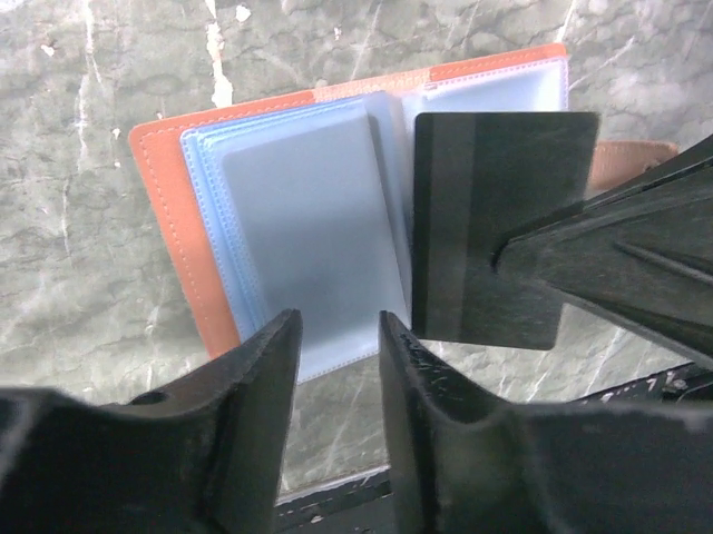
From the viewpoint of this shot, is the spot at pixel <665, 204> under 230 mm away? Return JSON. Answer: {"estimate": true}
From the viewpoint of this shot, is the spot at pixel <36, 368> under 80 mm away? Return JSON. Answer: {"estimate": false}
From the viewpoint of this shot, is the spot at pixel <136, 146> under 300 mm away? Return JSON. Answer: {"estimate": true}
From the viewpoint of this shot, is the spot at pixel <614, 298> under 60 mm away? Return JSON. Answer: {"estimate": false}
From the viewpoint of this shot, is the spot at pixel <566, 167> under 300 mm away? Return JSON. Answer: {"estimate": true}
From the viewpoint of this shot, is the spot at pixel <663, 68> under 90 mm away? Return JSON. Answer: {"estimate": false}
